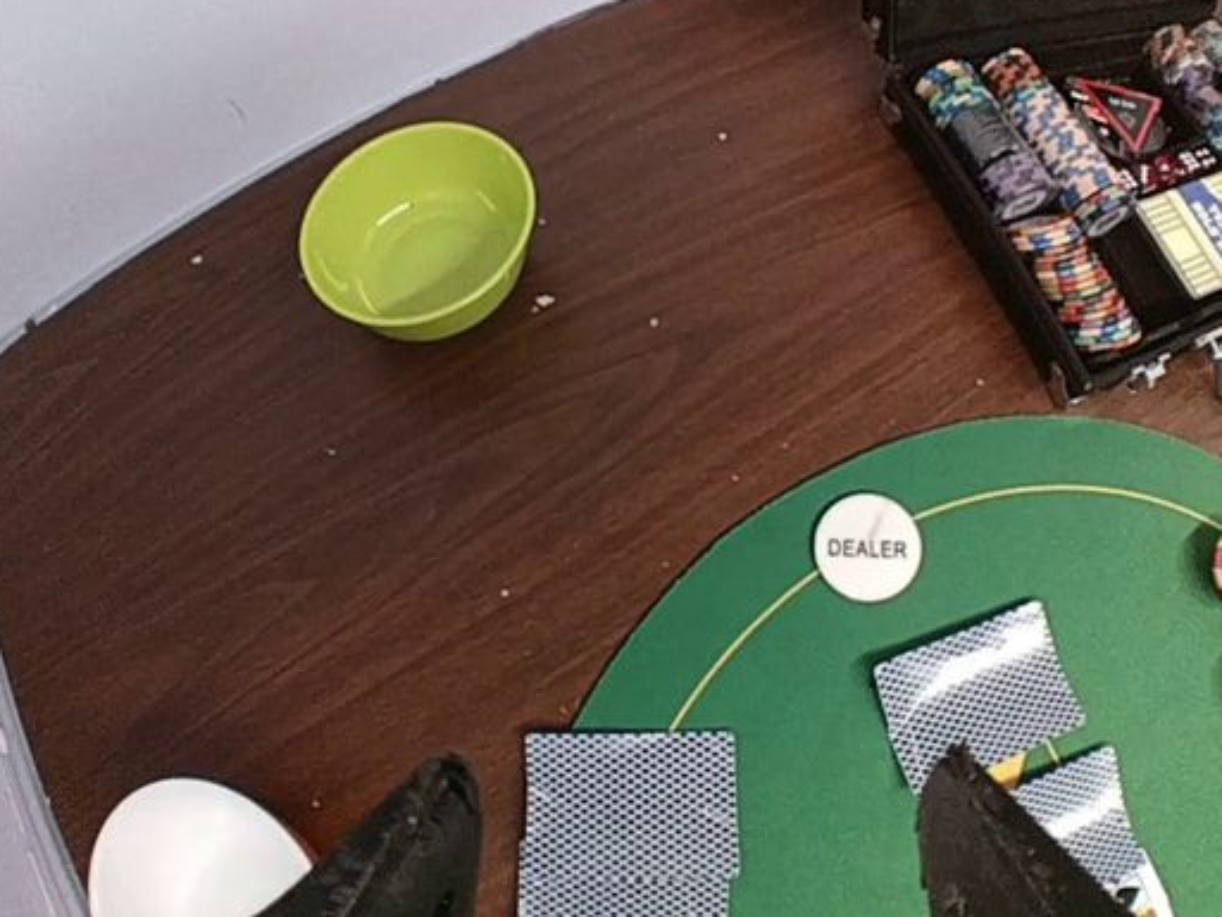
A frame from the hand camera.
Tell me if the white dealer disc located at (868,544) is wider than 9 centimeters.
Nope.

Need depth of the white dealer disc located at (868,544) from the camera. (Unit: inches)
13.2

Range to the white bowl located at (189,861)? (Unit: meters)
0.255

